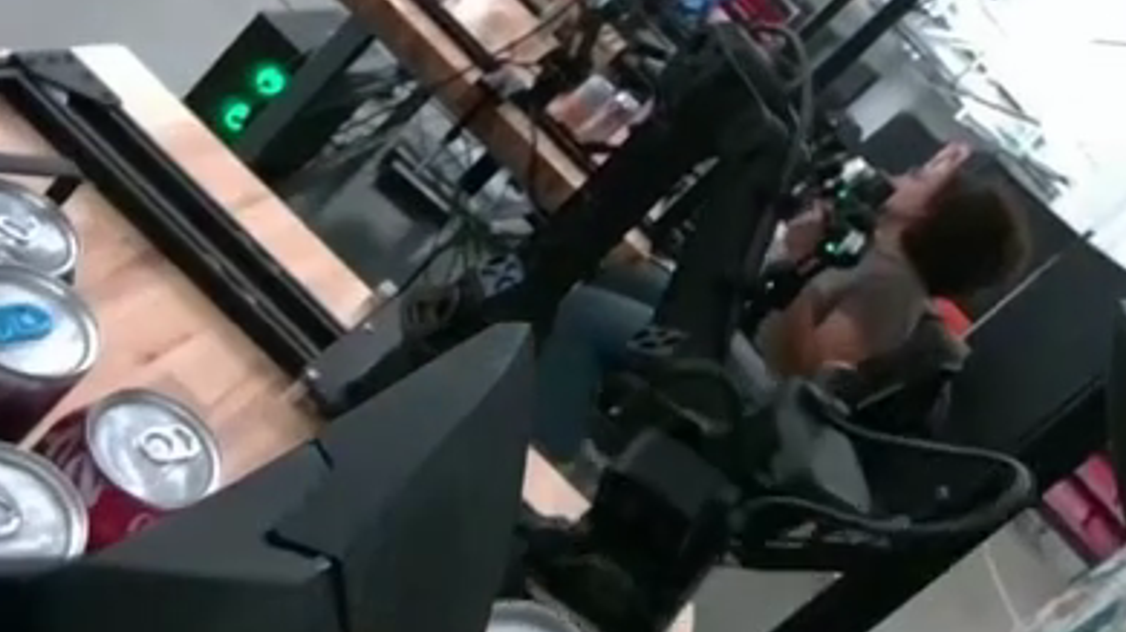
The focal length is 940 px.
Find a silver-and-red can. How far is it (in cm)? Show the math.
Pixel: (131, 445)
Edge pixels: (77, 487), (199, 422)
Apparent size = √((199 - 77)² + (487 - 422)²) = 138 px
Physical size ≈ 5.4 cm
Distance = focal length × physical size / apparent size = 940 × 5.4 / 138 = 36.8 cm
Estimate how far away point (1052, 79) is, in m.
4.453
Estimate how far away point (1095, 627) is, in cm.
250.0
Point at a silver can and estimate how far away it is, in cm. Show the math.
Pixel: (21, 316)
Edge pixels: (16, 268), (33, 425)
Apparent size = √((33 - 16)² + (425 - 268)²) = 158 px
Physical size ≈ 5.9 cm
Distance = focal length × physical size / apparent size = 940 × 5.9 / 158 = 35.1 cm
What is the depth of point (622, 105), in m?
2.063
